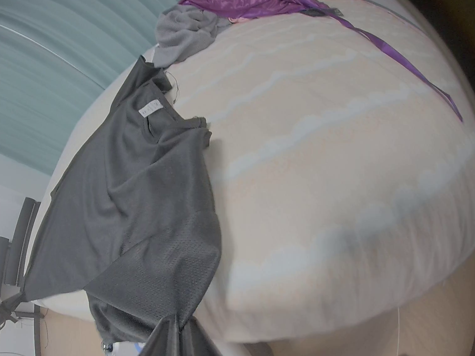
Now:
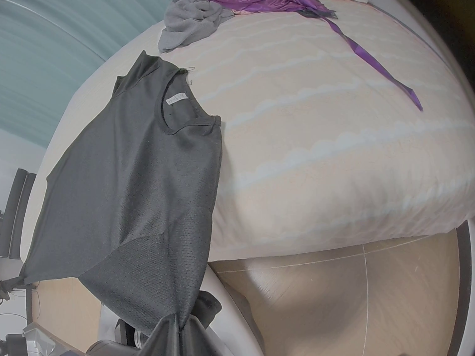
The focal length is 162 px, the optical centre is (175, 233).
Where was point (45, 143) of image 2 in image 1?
[50, 169]
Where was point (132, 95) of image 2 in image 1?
[123, 123]
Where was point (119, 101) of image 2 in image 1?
[109, 130]
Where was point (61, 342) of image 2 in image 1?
out of view
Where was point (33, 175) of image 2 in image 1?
[39, 203]
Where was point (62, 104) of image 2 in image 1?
[66, 133]
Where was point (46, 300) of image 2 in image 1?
[53, 330]
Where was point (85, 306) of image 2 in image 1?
[92, 342]
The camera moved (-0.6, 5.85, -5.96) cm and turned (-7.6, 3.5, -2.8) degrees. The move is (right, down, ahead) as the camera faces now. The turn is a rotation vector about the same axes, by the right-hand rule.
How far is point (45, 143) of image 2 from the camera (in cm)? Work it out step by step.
Same point in image 1: (50, 169)
Lens distortion: too large to triangulate
Depth ~ 186.8 cm
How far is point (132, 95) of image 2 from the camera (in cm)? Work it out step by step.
Same point in image 1: (123, 123)
Lens distortion: too large to triangulate
Depth ~ 27.7 cm
